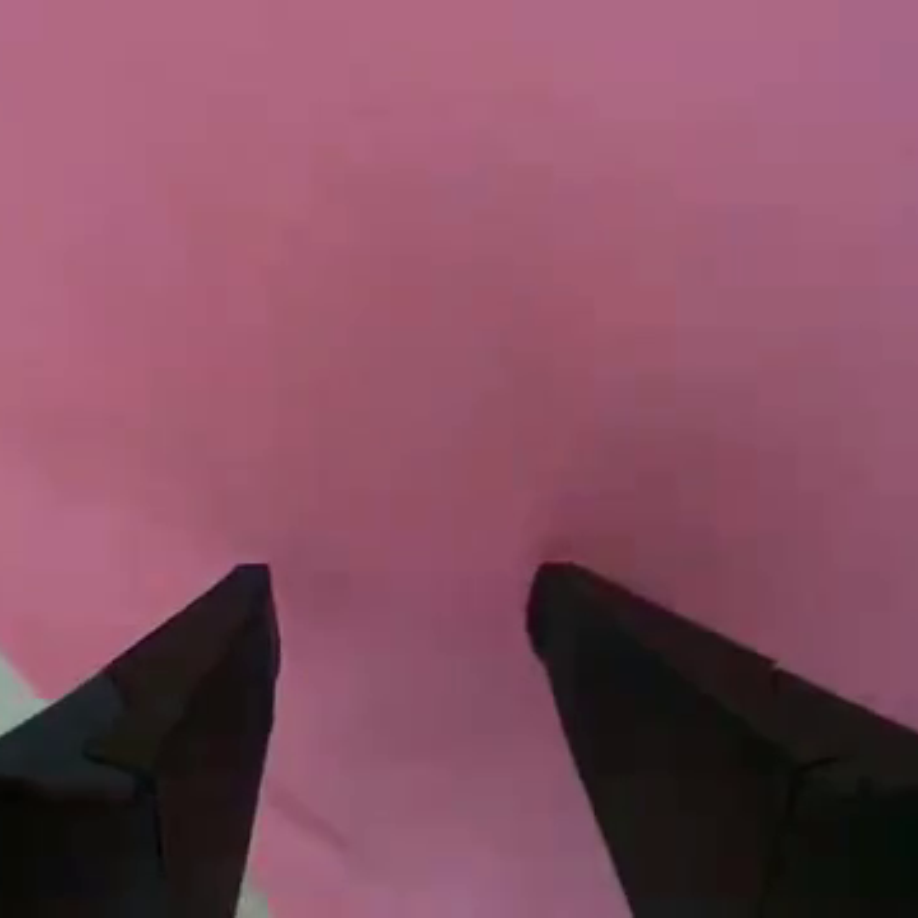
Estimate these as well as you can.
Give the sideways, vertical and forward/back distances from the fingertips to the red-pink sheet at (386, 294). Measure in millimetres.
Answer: 6 mm to the left, then 40 mm up, then 6 mm forward.
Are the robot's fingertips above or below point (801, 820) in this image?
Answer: Above.
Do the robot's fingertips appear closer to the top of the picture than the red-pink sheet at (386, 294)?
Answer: No.
